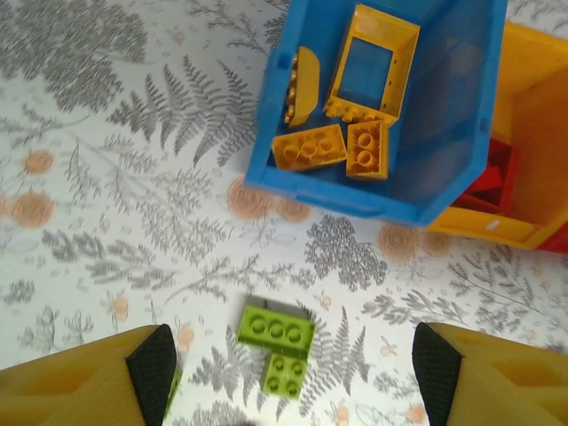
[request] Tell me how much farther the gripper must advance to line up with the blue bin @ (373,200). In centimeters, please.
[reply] 18.0
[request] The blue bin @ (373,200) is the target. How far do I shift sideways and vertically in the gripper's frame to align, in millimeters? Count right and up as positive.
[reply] 65, -37
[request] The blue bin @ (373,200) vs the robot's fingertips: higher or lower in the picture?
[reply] higher
